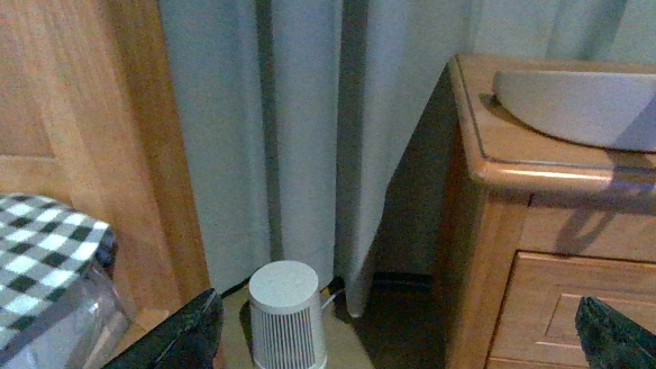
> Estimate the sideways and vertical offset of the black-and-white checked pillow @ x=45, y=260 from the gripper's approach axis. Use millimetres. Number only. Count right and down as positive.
(-200, 90)
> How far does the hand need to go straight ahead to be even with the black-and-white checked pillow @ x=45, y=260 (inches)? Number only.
5.7
